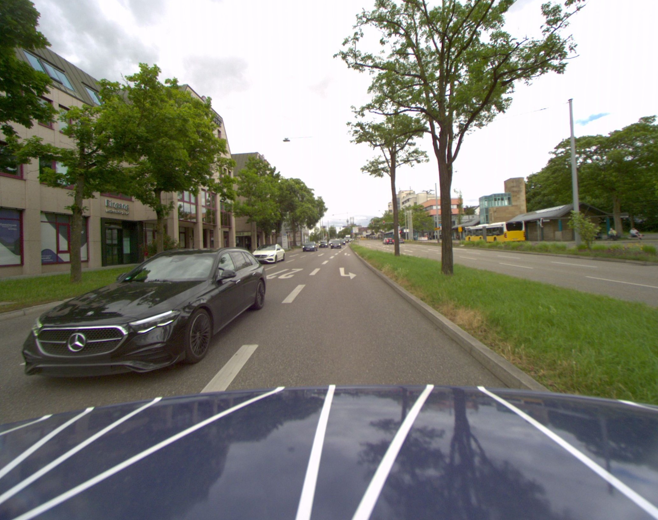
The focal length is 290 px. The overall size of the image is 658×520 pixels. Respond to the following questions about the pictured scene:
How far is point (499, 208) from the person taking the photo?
177 feet

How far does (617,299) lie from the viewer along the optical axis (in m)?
7.27

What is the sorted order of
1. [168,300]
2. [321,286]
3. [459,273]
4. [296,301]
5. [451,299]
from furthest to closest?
[459,273], [321,286], [296,301], [451,299], [168,300]

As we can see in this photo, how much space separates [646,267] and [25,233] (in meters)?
31.6

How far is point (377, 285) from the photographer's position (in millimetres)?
10564

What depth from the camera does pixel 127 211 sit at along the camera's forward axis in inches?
876

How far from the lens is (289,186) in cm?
4414

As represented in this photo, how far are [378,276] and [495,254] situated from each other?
17.7 metres

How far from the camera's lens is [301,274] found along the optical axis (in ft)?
47.4

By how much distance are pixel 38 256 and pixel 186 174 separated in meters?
8.83

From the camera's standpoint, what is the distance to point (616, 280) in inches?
403

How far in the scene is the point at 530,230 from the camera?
4401 cm

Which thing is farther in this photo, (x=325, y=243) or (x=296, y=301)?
(x=325, y=243)

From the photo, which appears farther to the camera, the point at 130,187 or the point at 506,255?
the point at 506,255

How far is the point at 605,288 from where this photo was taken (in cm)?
881

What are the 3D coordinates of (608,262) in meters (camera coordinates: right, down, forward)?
(15.73, 0.09, 16.22)

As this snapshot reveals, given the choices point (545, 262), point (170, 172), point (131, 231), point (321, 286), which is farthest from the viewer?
point (131, 231)

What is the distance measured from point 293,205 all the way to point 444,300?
36.0 m

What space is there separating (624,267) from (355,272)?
1281 cm

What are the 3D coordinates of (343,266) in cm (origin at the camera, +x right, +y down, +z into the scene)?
(88, 39, 1792)

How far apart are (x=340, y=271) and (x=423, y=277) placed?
20.4 feet

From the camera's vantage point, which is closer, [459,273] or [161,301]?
[161,301]

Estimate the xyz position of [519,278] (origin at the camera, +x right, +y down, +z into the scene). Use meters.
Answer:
(7.30, 0.70, 11.08)
